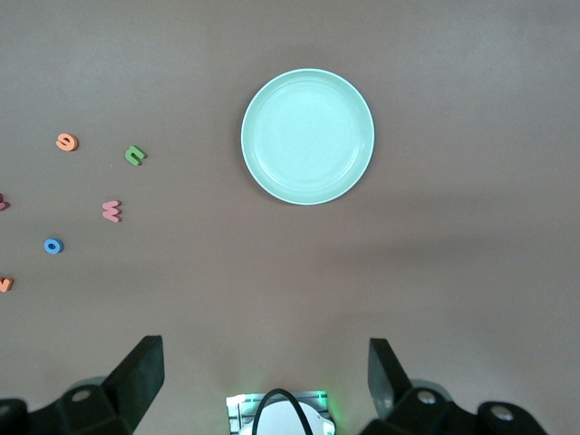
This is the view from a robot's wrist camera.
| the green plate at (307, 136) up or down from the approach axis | Up. |
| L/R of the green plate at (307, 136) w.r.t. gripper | Right. |
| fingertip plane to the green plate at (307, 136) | 39 centimetres. |
